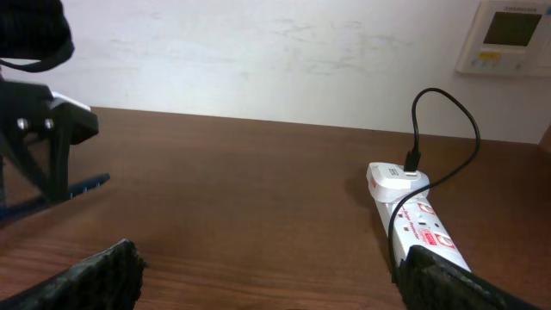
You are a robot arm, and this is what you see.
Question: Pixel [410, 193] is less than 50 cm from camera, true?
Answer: Yes.

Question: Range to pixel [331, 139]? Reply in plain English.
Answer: 56.7 cm, roughly.

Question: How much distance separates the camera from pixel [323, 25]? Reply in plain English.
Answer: Estimated at 53.0 cm.

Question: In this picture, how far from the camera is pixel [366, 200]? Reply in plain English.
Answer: Estimated at 39.9 cm.

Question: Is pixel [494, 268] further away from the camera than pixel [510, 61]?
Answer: No.

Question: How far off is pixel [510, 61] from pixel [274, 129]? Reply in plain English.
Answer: 47.8 cm

